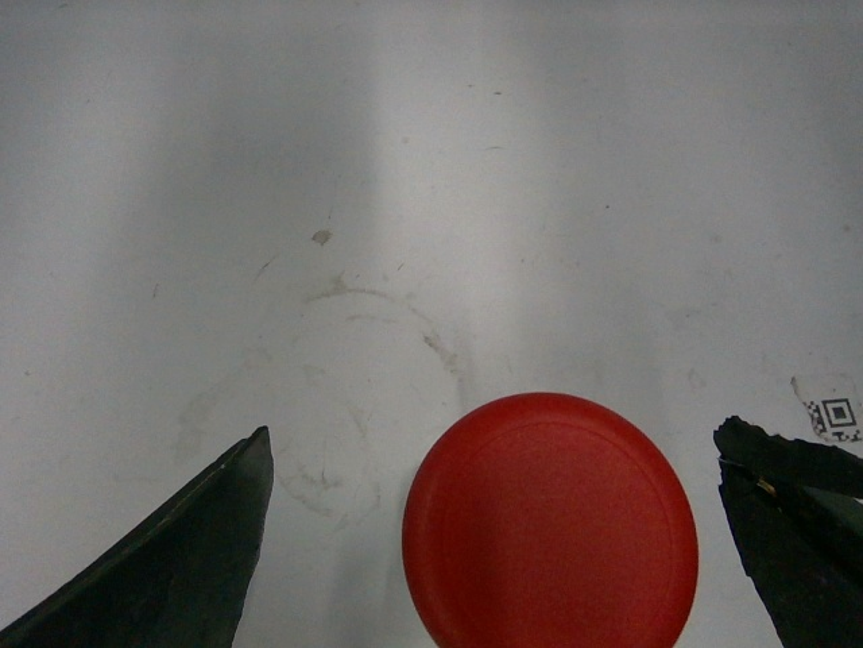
The red button is located twenty-eight millimetres from the end effector's fingertips.
